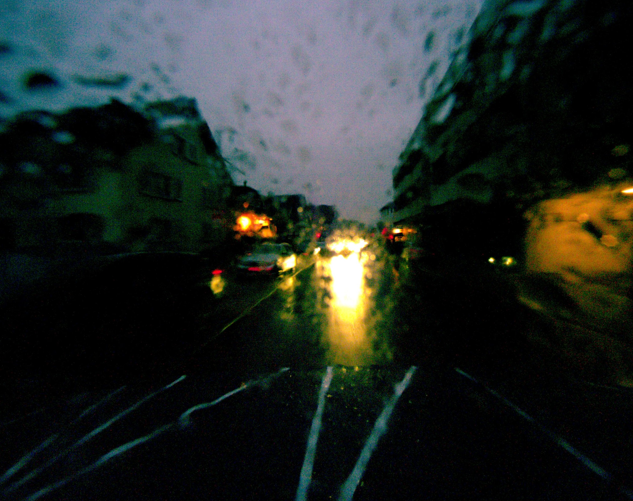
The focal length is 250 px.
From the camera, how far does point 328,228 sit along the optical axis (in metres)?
67.2

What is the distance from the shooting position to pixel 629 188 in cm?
650

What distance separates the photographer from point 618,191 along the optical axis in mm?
6872

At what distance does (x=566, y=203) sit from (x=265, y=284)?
12266 mm

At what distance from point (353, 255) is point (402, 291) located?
58.5ft

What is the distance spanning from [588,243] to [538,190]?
4.65 meters

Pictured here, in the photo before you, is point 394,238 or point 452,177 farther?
point 394,238

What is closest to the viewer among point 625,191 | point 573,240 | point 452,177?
point 625,191

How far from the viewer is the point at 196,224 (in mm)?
16562

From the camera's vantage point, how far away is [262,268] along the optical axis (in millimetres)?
9806

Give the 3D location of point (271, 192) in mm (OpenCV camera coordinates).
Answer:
(-7097, -9193, 39332)

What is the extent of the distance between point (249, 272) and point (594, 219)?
13.5m

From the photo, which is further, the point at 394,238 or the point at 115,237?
the point at 394,238

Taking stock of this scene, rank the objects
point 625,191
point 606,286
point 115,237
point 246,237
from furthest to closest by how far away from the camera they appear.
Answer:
point 246,237 → point 115,237 → point 606,286 → point 625,191

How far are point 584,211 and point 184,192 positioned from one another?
64.8 ft

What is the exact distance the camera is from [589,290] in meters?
7.30

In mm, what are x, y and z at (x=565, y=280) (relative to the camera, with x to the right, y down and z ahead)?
(9740, 1163, 9181)

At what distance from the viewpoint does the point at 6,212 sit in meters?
12.7

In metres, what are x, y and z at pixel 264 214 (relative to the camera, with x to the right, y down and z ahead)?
(-5.02, -3.52, 24.16)

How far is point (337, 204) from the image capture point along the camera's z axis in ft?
235

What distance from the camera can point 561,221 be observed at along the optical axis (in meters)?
9.14

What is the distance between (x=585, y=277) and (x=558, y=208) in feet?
9.61
